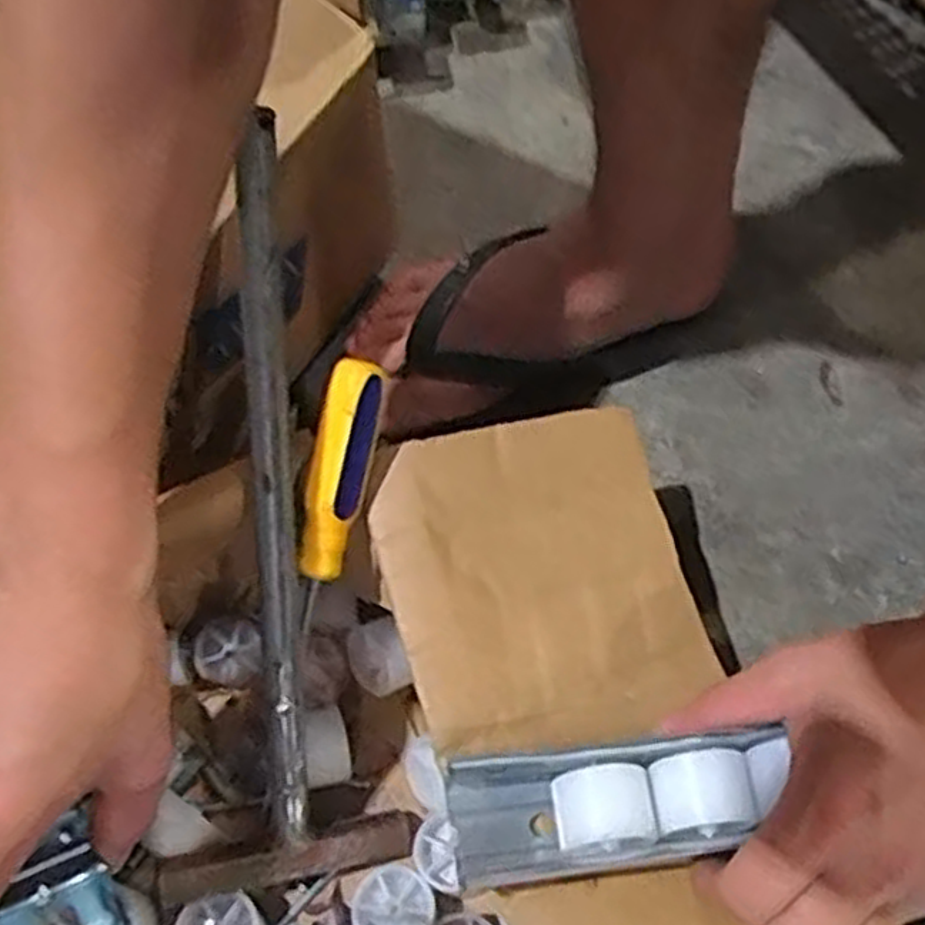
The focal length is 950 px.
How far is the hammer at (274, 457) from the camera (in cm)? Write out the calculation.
Edges: (264, 107), (168, 907)
Real size parallel to the image plane ≈ 31.5 cm
Size in pixels = √((264 - 168)² + (907 - 107)²) = 806 px
Depth = focal length × real size / size in pixels = 950 × 31.5 / 806 = 37.1 cm
